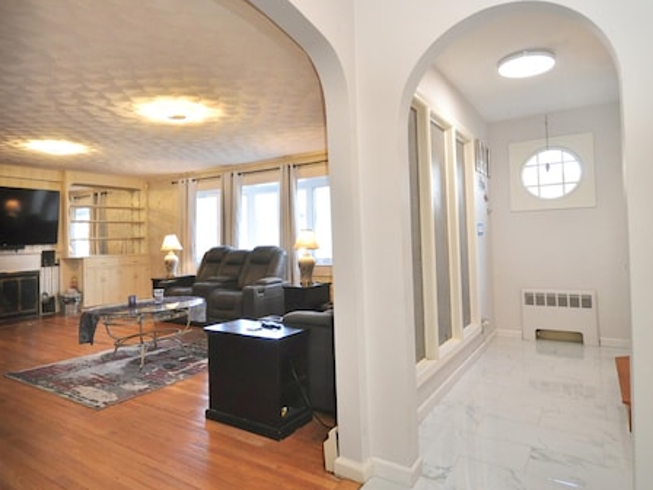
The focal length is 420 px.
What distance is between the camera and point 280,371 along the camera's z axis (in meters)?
2.52

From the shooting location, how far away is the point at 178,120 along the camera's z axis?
423cm

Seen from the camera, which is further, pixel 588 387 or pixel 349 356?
pixel 588 387

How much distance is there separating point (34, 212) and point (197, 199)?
2.58 m

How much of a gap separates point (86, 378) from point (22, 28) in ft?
9.16

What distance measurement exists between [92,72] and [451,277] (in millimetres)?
3301

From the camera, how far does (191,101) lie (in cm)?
367

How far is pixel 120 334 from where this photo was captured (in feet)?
17.5

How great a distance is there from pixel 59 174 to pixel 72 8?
5.57 m

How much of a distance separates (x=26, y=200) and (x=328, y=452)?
6320 mm

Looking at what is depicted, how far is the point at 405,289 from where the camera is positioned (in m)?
2.06

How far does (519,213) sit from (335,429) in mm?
3721

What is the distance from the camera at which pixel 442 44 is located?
1.98m

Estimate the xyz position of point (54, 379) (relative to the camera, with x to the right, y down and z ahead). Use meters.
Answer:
(-2.39, 1.18, 3.56)

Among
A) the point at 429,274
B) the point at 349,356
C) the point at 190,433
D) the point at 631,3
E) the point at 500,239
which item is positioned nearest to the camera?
the point at 631,3

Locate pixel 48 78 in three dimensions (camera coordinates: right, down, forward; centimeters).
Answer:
(-211, -127, 298)

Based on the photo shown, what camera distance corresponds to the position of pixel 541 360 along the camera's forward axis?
161 inches

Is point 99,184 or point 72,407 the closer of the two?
point 72,407

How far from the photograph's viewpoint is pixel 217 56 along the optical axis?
278 cm

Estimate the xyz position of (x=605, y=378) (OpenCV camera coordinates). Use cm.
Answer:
(226, 108, 360)

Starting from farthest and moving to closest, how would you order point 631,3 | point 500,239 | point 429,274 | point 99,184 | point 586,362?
point 99,184 → point 500,239 → point 586,362 → point 429,274 → point 631,3

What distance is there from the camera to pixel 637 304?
150 centimetres

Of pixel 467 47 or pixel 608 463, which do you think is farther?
pixel 467 47
